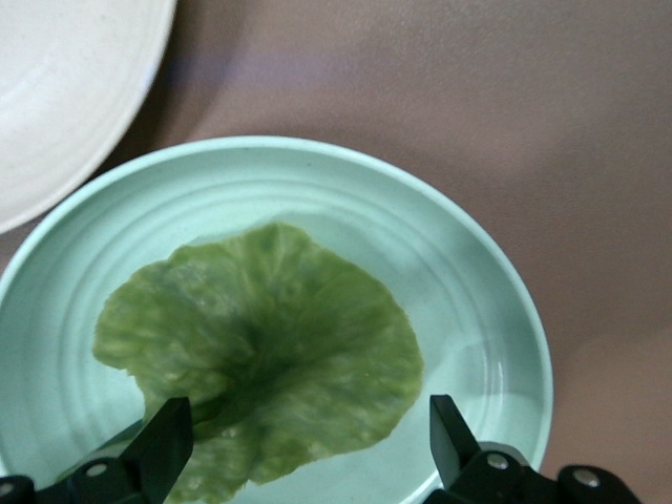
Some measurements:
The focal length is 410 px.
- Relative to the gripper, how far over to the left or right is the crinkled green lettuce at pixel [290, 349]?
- 0.7 cm left
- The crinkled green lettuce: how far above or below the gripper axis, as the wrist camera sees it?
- 2.6 cm up
